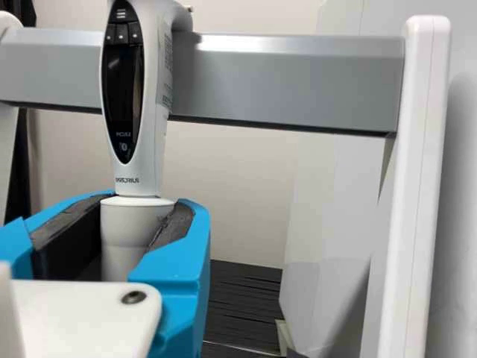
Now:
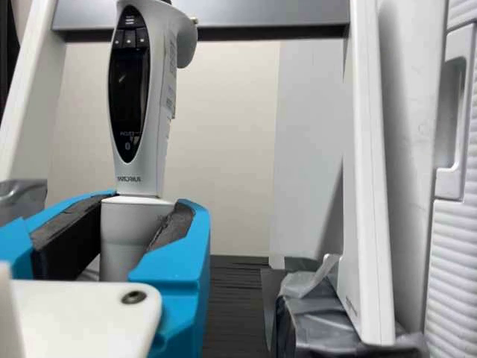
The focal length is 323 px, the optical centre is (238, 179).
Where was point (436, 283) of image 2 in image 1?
out of view
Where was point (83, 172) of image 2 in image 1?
[101, 153]
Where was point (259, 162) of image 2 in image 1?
[285, 155]
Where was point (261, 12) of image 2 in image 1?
[264, 100]
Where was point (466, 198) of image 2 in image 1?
out of view
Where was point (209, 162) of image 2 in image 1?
[231, 152]
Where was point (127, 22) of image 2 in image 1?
moved
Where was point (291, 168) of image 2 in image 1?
[311, 216]
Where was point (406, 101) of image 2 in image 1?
[470, 257]
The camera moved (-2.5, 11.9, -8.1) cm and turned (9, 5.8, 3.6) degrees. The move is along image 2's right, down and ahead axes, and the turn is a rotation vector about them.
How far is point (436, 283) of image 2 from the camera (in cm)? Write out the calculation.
Match in image 1: out of view, so can't triangulate
Depth ≈ 22.5 cm
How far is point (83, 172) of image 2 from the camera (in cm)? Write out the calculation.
Match in image 1: (101, 153)
Lens distortion: small
Without the rotation = (101, 153) rotated by (-9, -5.8, -3.6) degrees = (60, 214)
Shift in y = 214 − 172 = 42 px
Pixels from centre = 214 − 179 = 35 px
Depth = (focal length × move down − pixels from centre × move ahead) / shift = (323 × 11.9 − 35 × (-8.1)) / 42 = (3843.7 − (-283.5)) / 42 = 4127.2 / 42 = 98.3 cm
